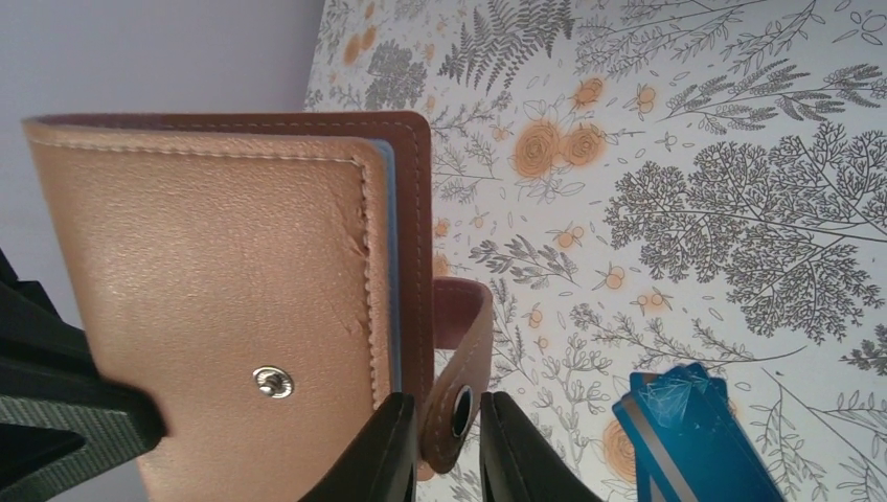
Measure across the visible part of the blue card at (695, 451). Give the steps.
Real size: about 5.7 cm
Edges: (654, 477), (738, 425)
Apparent size = sqrt((738 - 654)^2 + (477 - 425)^2) = 99 px
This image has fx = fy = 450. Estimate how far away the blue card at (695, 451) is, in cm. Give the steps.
Distance from the camera = focal length * real size / apparent size = 450 * 5.7 / 99 = 25.9 cm
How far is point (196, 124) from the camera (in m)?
0.082
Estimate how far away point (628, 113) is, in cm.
29.6
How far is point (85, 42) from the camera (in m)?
0.545
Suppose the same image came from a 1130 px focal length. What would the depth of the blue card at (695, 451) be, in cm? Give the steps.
Distance from the camera = focal length * real size / apparent size = 1130 * 5.7 / 99 = 65.1 cm
